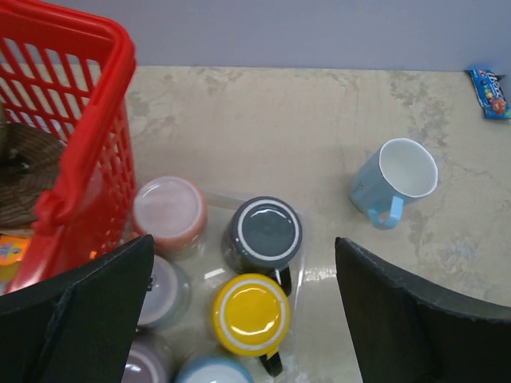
<question>If the handle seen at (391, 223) were slid straight toward the yellow mug seen at (251, 306), would it move left or right across the image?</question>
<answer>Left</answer>
<question>Printed on a clear overhead transparency and flipped over, which side of the blue-grey mug seen at (398, 175) would the yellow mug seen at (251, 306) show up on, left or right?</question>
<answer>Right</answer>
<question>Suppose the left side of the image were blacked out. Would the handle be hidden?</question>
<answer>No</answer>
<question>If you covered the half of the photo that doesn't show the blue-grey mug seen at (398, 175), which half would stay visible, right or left?</question>
<answer>Right</answer>
<question>If the photo is rotated 90 degrees clockwise, which ends up farther right: the handle or the yellow mug seen at (251, 306)?</question>
<answer>The handle</answer>
